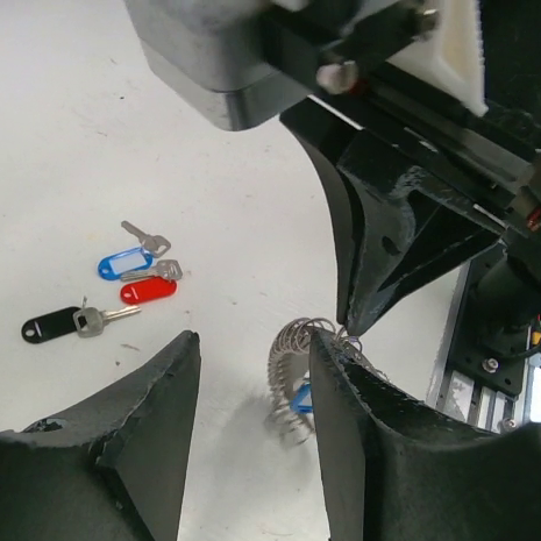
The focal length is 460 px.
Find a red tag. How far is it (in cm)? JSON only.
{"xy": [148, 290], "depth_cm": 39.1}
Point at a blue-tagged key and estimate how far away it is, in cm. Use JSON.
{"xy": [135, 258], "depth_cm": 40.7}
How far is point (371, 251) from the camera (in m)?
0.168
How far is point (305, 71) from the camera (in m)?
0.078
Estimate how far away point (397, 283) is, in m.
0.200
